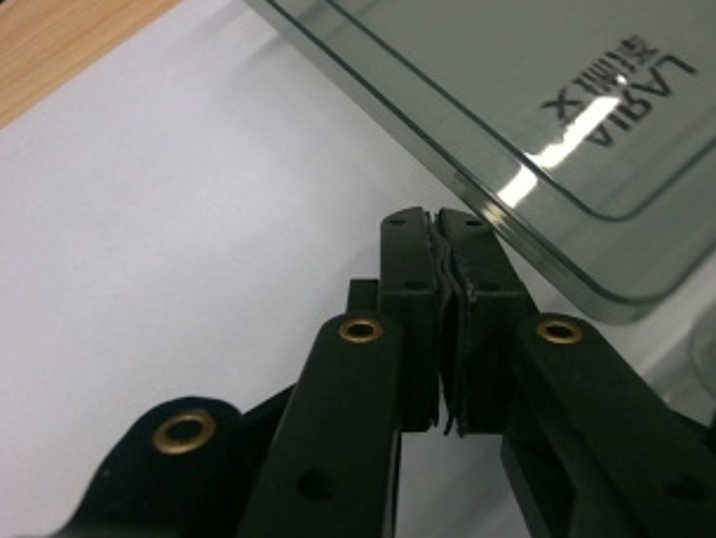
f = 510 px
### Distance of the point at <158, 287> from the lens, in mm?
128 millimetres

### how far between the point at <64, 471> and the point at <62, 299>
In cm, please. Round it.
4 centimetres

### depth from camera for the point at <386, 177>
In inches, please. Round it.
5 inches

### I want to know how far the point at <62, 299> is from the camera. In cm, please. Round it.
13 centimetres

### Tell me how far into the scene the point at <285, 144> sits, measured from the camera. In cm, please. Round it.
14 centimetres

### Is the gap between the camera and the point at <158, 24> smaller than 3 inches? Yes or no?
no

